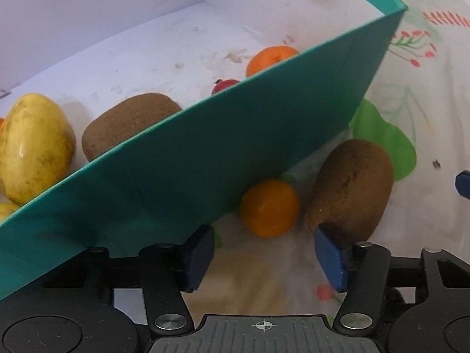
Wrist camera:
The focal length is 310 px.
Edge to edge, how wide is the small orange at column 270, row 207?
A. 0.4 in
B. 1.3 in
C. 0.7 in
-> B
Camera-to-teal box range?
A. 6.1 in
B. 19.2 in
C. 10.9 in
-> C
